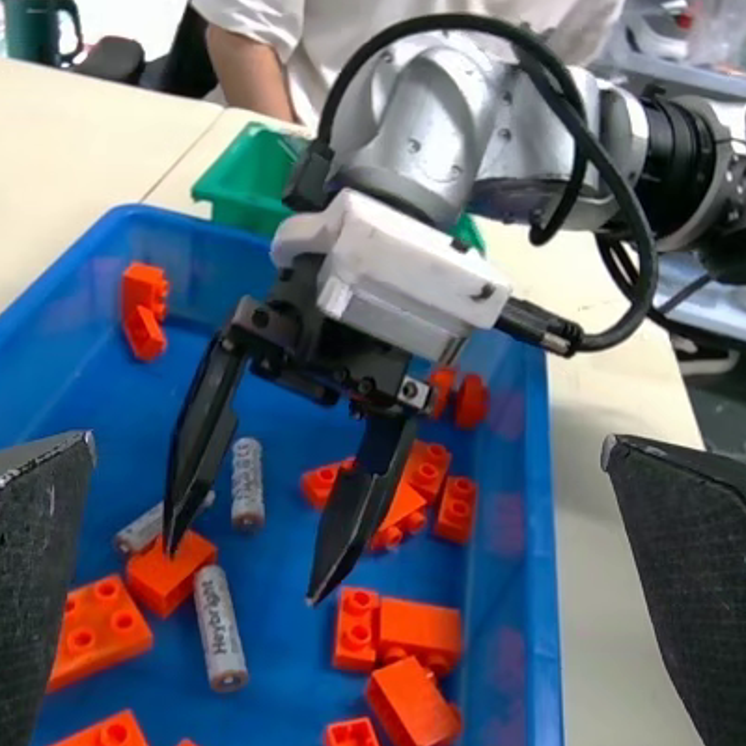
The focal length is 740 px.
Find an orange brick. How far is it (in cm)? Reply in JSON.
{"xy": [170, 571], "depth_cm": 26.8}
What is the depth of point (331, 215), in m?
0.22
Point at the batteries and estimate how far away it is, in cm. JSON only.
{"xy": [221, 625], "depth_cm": 25.6}
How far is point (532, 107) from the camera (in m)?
0.27
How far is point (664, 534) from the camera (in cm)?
8.7
